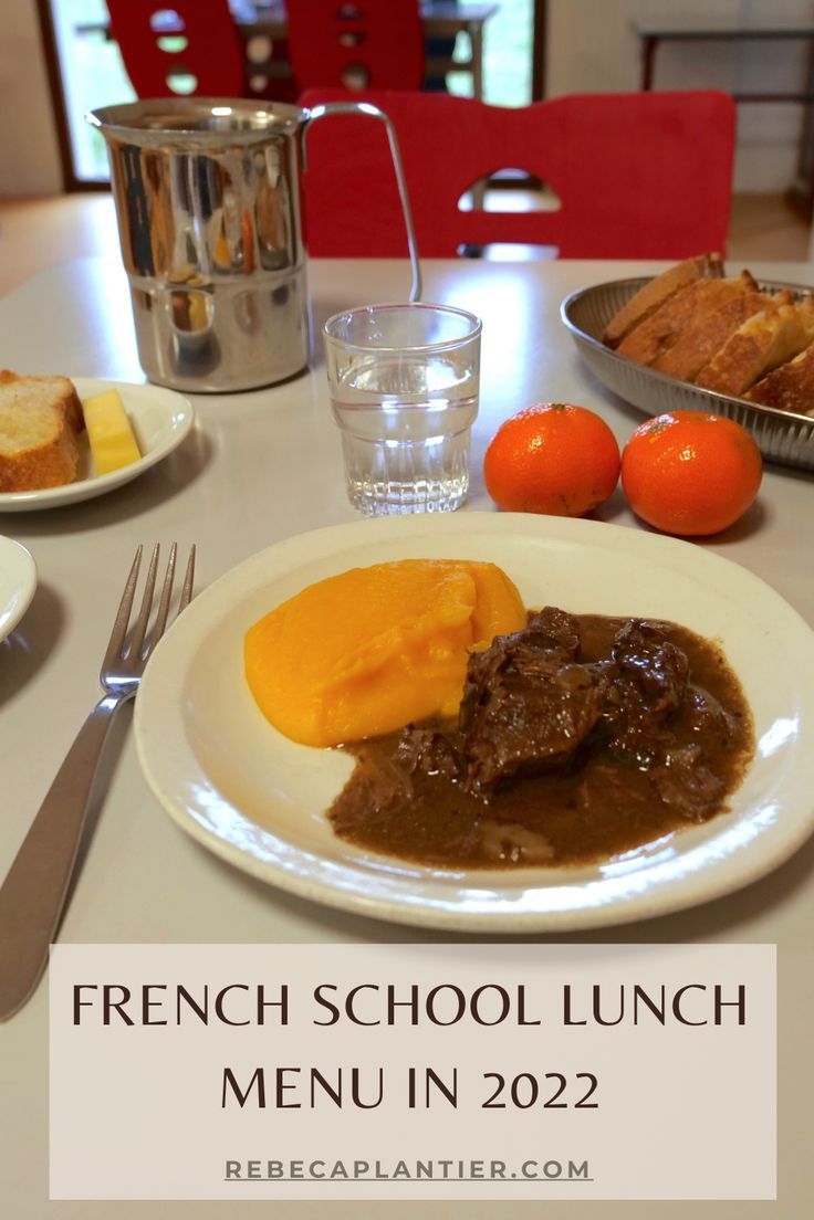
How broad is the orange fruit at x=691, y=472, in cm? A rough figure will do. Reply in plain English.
Side to side, the width of the orange fruit at x=691, y=472 is about 6 centimeters.

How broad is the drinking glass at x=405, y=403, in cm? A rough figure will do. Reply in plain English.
Side to side, the width of the drinking glass at x=405, y=403 is about 6 centimeters.

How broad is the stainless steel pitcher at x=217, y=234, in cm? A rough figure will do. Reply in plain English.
Side to side, the width of the stainless steel pitcher at x=217, y=234 is about 14 centimeters.

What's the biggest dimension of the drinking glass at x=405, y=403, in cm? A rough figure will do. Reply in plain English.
Along its longest axis, the drinking glass at x=405, y=403 measures 9 centimeters.

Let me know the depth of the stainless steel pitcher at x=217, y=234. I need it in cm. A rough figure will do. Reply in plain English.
The distance between the lens and the stainless steel pitcher at x=217, y=234 is 76 centimeters.

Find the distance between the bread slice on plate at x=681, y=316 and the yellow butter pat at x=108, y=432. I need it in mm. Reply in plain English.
The straight-line distance between the bread slice on plate at x=681, y=316 and the yellow butter pat at x=108, y=432 is 280 millimeters.

